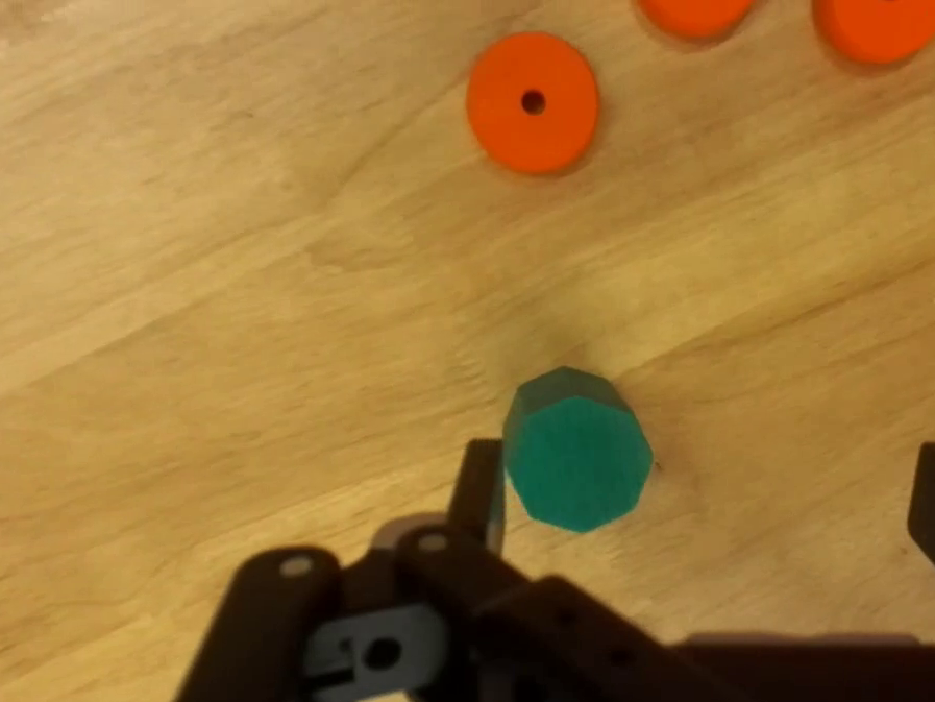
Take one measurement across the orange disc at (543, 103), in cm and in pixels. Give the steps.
True size ≈ 3.6 cm
Edge pixels: (467, 103), (598, 103)
Size in pixels = 598 − 467 = 131 px
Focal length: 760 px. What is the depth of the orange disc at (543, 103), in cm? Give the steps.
Depth = focal length × true size / size in pixels = 760 × 3.6 / 131 = 20.9 cm
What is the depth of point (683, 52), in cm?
22.2
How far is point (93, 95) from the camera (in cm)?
20.7
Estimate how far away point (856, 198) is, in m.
0.236
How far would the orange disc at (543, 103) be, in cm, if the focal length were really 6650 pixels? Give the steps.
Depth = focal length × true size / size in pixels = 6650 × 3.6 / 131 = 182.7 cm
